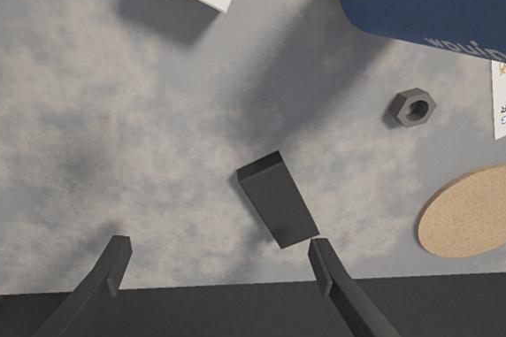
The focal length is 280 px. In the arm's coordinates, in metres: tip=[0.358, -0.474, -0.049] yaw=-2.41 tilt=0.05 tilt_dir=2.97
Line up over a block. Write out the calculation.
Block: pixel (278, 200)
Where the gripper would land: (218, 193)
Gap right in the picture ≈ 0.038 m
Gap up in the picture ≈ 0.008 m, after correcting for the viewing angle (in raw pixels, the point is below the landing spot)
Picture right, in the arm's axes = (cos(yaw), sin(yaw)) = (cos(-2.41), sin(-2.41)) = (-0.744, -0.668)
Picture up, in the arm's axes = (-sin(yaw), cos(yaw)) = (0.668, -0.744)
Move = gap right × picture right + gap up × picture up = 0.038 × (-0.744, -0.668) + 0.008 × (0.668, -0.744) = (-0.023, -0.031) m
Target = tip + move = (0.358, -0.474) + (-0.023, -0.031) = (0.335, -0.505) m
Length of the move = √((-0.023)² + (-0.031)²) = 0.039 m
Already lined up (within 0.02 m)? 0.039 ≥ 0.02, so no
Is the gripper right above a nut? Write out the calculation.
Nut: pixel (417, 112)
Where the gripper would land: (218, 193)
Gap right in the picture ≈ 0.118 m
Gap up in the picture ≈ 0.063 m
Picture right, in the arm's axes = (cos(yaw), sin(yaw)) = (cos(-2.41), sin(-2.41)) = (-0.744, -0.668)
Picture up, in the arm's axes = (-sin(yaw), cos(yaw)) = (0.668, -0.744)
Move = gap right × picture right + gap up × picture up = 0.118 × (-0.744, -0.668) + 0.063 × (0.668, -0.744) = (-0.046, -0.126) m
Target = tip + move = (0.358, -0.474) + (-0.046, -0.126) = (0.312, -0.600) m
Length of the move = √((-0.046)² + (-0.126)²) = 0.134 m
Lined up (within 0.02 m)? 0.134 ≥ 0.02, so no
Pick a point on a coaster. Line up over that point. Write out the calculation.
Coaster: pixel (480, 210)
Where the gripper would land: (218, 193)
Gap right in the picture ≈ 0.195 m
Gap up in the picture ≈ -0.013 m
Picture right, in the arm's axes = (cos(yaw), sin(yaw)) = (cos(-2.41), sin(-2.41)) = (-0.744, -0.668)
Picture up, in the arm's axes = (-sin(yaw), cos(yaw)) = (0.668, -0.744)
Move = gap right × picture right + gap up × picture up = 0.195 × (-0.744, -0.668) + (-0.013) × (0.668, -0.744) = (-0.154, -0.121) m
Target = tip + move = (0.358, -0.474) + (-0.154, -0.121) = (0.204, -0.595) m
Length of the move = √((-0.154)² + (-0.121)²) = 0.196 m
Already lined up (within 0.02 m)? 0.196 ≥ 0.02, so no
